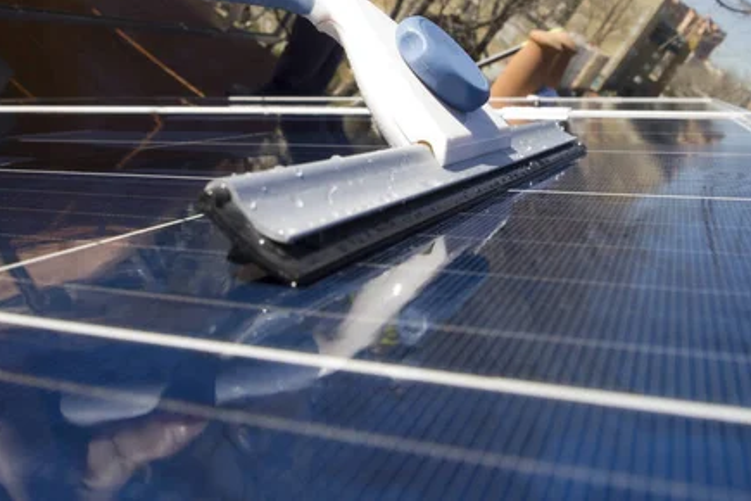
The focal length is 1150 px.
The camera depth at the spot at pixel (413,49) is 70.5 cm.
The camera depth at the squeegee rubber blade is 56.3 cm.
The camera depth at the spot at pixel (256,185) is 50.3 cm.
The camera depth at the spot at pixel (411,118) is 67.4 cm.
The camera depth at the spot at pixel (389,113) is 68.9 cm.
The vector from the spot at pixel (389,113) to the squeegee rubber blade at (372,225) has a length of 13.8 cm.
